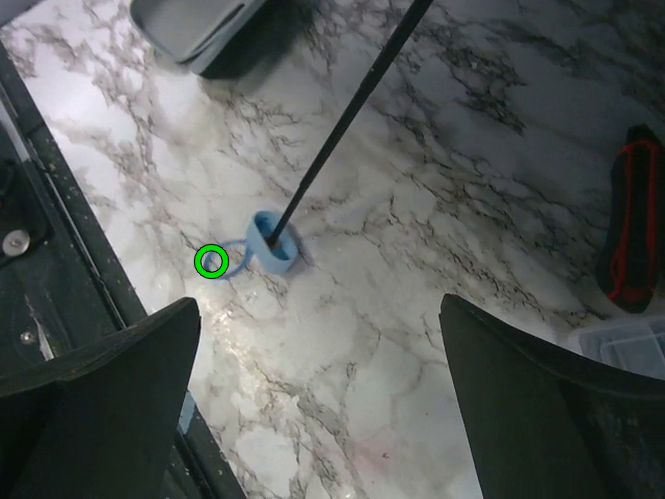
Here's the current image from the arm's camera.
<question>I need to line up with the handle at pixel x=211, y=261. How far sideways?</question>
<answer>Roughly 0.109 m to the left for the handle at pixel x=211, y=261.</answer>
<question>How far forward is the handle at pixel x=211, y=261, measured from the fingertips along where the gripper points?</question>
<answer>Around 0.159 m forward.</answer>
